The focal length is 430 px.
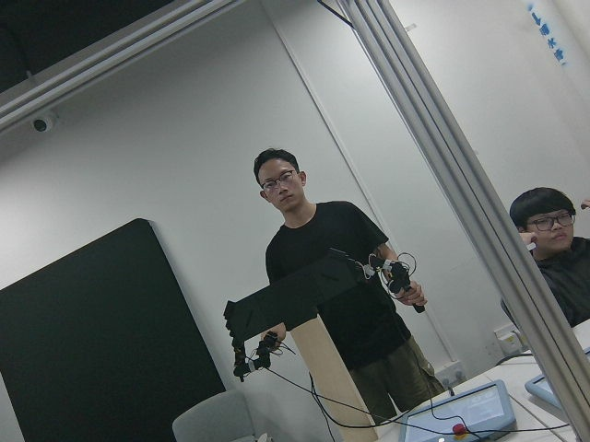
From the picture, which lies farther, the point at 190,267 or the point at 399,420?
the point at 190,267

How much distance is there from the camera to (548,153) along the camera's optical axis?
257.0 centimetres

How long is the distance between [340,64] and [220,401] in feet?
6.94

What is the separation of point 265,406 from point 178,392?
20.30 inches

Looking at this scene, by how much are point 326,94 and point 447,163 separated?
85.19 inches

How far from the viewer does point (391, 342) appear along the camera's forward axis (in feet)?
5.42

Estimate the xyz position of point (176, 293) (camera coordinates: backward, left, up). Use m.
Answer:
(-2.531, 0.703, -0.413)

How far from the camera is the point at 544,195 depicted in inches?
58.79

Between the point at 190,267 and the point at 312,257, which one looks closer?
the point at 312,257

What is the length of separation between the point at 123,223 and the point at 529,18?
2.83 meters

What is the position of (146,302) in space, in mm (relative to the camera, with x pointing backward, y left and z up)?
(-2535, 884, -468)

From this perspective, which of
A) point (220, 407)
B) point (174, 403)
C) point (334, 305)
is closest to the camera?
point (334, 305)

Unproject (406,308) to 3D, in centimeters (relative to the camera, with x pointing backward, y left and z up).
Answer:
(-255.9, -65.9, -51.1)

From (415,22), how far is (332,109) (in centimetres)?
75.2

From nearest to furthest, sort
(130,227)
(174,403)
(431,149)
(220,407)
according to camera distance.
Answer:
(431,149)
(220,407)
(174,403)
(130,227)

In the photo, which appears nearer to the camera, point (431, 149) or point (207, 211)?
point (431, 149)

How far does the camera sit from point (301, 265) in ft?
5.51

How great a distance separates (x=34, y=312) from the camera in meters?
2.57

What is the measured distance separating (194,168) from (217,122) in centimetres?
32.4

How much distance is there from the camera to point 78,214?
273.7cm

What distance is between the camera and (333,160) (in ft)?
8.74

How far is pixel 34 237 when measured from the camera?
2.74 metres

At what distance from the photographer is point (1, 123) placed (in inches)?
28.85
